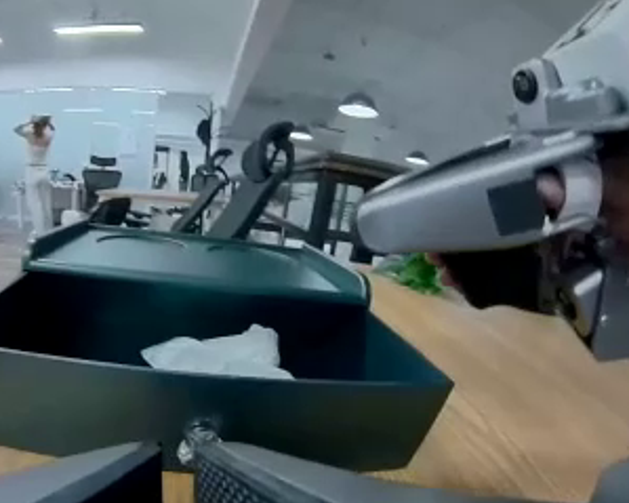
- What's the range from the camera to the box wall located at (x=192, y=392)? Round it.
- The range from the camera to the box wall located at (x=192, y=392) is 12cm.
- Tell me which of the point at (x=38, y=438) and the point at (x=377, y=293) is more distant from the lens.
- Ranking the point at (x=38, y=438) and the point at (x=377, y=293) by depth, the farther comes out as the point at (x=377, y=293).
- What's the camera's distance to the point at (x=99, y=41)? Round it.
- Judging by eye, the point at (x=99, y=41) is 393cm from the camera.
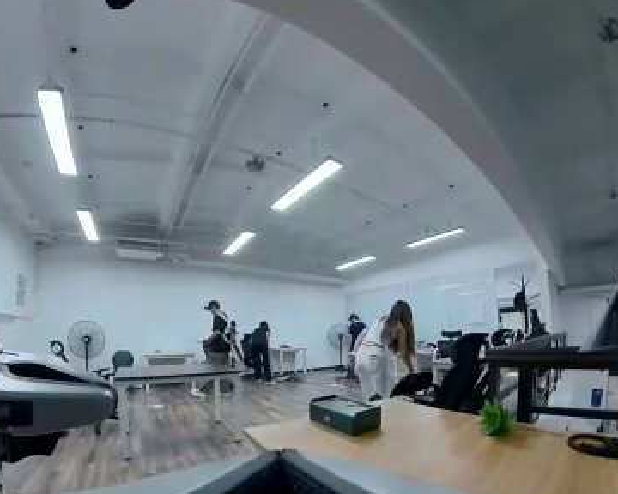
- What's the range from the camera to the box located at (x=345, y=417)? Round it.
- The range from the camera to the box located at (x=345, y=417) is 74cm.
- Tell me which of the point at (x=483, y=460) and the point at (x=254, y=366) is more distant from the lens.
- Ranking the point at (x=483, y=460) and the point at (x=254, y=366) by depth, the farther comes out as the point at (x=254, y=366).
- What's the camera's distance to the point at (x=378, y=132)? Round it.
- Judging by eye, the point at (x=378, y=132) is 365cm from the camera.
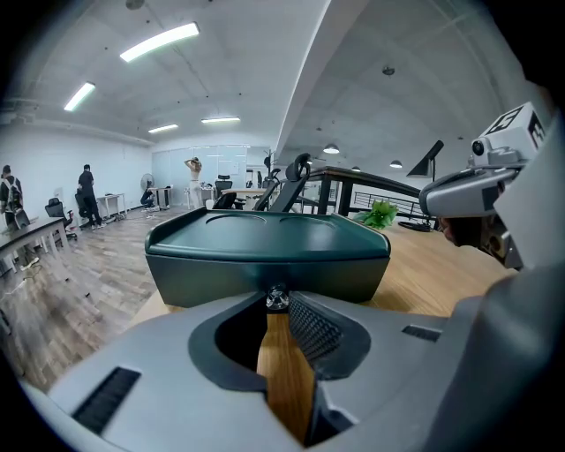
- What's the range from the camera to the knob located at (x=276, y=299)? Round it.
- The range from the camera to the knob located at (x=276, y=299) is 11cm.
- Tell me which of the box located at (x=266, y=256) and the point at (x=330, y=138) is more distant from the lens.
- Ranking the box located at (x=266, y=256) and the point at (x=330, y=138) by depth, the farther comes out as the point at (x=330, y=138).
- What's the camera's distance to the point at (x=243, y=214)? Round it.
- Judging by eye, the point at (x=243, y=214) is 23cm from the camera.
